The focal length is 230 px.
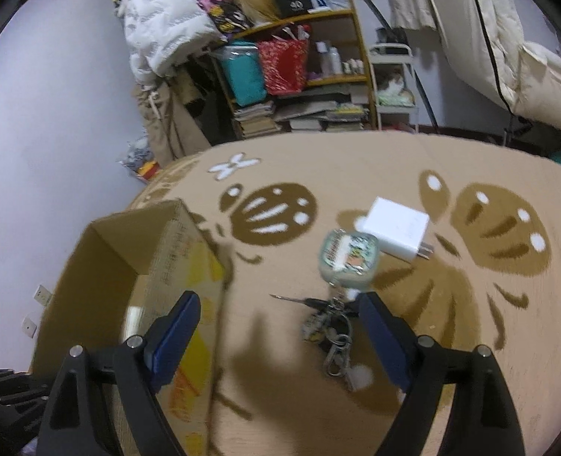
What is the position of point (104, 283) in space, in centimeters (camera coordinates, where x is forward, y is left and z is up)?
(20.8, 20.9, -6.4)

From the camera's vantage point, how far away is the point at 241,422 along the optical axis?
136mm

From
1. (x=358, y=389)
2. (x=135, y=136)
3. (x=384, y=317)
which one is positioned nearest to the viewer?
(x=384, y=317)

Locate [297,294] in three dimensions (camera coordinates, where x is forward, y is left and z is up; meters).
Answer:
(0.211, -0.016, -0.062)

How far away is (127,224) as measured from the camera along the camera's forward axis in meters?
0.20

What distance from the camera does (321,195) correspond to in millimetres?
296

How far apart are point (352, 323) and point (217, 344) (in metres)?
0.13

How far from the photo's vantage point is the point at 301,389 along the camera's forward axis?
150 millimetres

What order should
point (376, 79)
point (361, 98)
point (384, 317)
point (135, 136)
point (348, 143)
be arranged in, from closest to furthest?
point (384, 317) → point (348, 143) → point (376, 79) → point (361, 98) → point (135, 136)

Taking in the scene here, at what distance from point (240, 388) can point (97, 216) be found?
1.24 meters

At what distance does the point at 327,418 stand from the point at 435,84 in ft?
4.65

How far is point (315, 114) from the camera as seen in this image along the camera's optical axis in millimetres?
1000

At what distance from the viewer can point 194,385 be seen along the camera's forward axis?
0.14 meters

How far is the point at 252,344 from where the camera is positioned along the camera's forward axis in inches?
7.35

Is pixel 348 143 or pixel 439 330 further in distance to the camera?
pixel 348 143

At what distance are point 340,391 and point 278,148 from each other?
40.5cm

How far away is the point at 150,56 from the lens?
59.1 cm

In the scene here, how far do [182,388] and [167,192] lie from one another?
40.1cm

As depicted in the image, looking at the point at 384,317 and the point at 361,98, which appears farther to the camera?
the point at 361,98

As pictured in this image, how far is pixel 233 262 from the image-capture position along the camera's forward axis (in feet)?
0.85

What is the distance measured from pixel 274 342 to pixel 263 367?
0.082 feet

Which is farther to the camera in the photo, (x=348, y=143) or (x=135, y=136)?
(x=135, y=136)

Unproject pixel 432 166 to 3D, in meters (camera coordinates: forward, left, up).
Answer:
(0.282, -0.229, 0.093)
